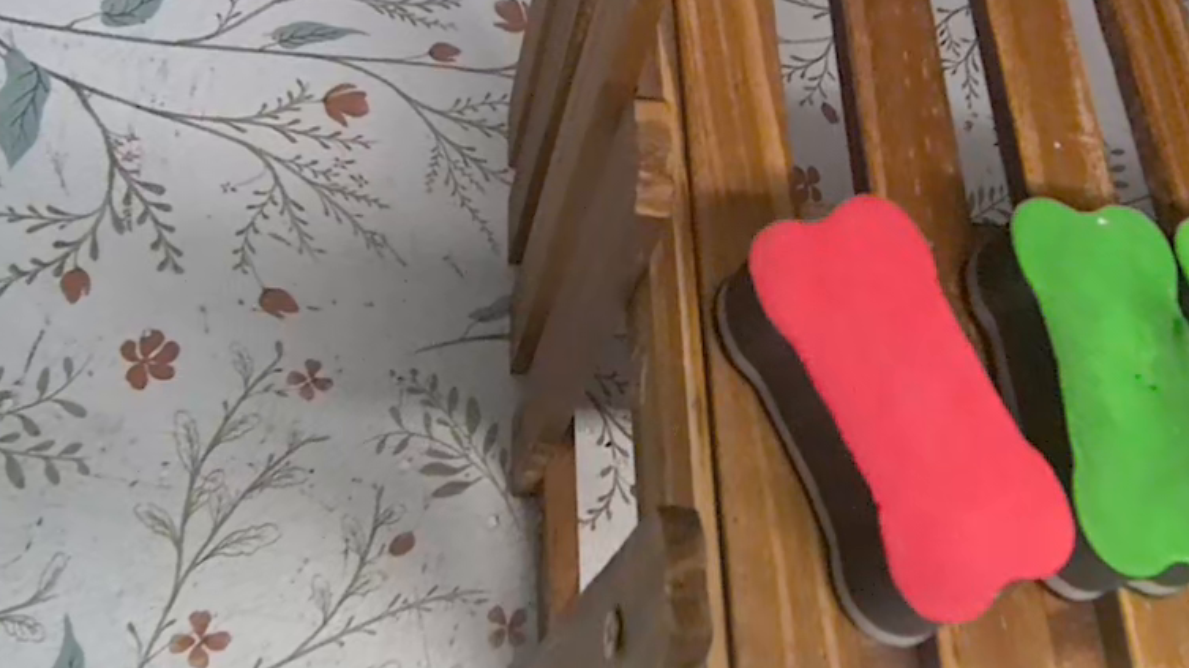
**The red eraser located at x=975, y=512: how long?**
Around 6.6cm

